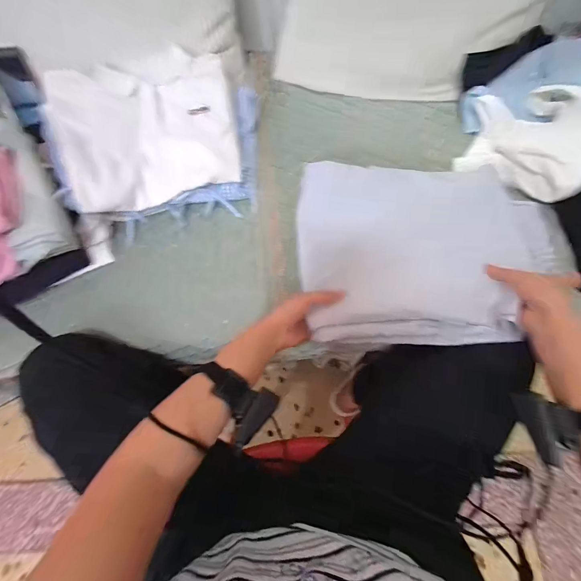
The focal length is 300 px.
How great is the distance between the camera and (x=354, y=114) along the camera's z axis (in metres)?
0.646

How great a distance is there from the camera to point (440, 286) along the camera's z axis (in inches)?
17.81

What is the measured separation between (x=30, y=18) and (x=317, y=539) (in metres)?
1.095

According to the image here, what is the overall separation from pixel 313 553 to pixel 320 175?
489mm

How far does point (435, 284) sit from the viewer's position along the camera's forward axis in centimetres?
45.4

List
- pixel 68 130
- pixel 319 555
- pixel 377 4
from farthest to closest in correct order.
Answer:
pixel 377 4 → pixel 68 130 → pixel 319 555

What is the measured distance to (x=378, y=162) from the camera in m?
0.605

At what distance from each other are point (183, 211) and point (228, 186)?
0.316ft

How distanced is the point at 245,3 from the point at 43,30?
0.454 m

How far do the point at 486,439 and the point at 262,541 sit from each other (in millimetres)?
340

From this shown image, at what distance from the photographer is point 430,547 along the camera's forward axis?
412mm

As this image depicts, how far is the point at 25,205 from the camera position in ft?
1.613

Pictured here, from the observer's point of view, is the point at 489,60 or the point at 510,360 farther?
the point at 489,60

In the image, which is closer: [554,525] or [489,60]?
[554,525]

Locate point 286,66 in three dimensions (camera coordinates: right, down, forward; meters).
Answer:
(-0.010, -0.513, 0.685)

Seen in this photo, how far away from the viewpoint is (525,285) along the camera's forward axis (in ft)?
1.335

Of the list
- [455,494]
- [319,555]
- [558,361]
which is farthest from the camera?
[455,494]

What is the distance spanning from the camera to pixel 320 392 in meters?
0.866

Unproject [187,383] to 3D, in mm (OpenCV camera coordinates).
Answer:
(-122, 110, 354)

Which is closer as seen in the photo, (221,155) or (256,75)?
(221,155)

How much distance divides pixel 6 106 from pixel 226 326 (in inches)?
28.92

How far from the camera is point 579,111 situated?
49.6 cm

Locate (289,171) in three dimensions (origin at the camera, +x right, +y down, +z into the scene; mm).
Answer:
(-3, -238, 601)
